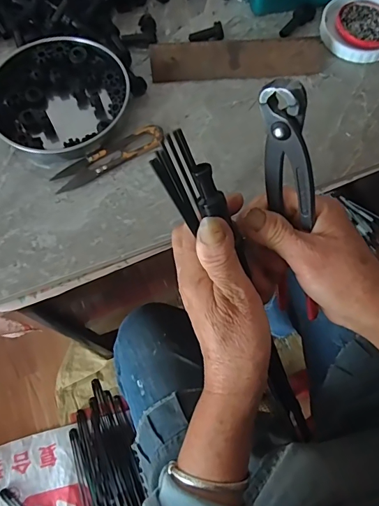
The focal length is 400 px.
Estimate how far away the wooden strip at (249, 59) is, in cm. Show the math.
Opposite edges: (149, 63), (327, 55)
Real size: about 19.1 cm
Size in the image = sqrt((327 - 149)^2 + (63 - 55)^2) = 178 px
Depth = focal length * real size / size in the image = 400 * 19.1 / 178 = 42.9 cm
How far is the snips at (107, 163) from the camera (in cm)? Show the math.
Opposite edges: (56, 191), (163, 136)
Real size: about 11.9 cm
Size in the image = sqrt((163 - 56)^2 + (191 - 136)^2) = 120 px
Depth = focal length * real size / size in the image = 400 * 11.9 / 120 = 39.7 cm
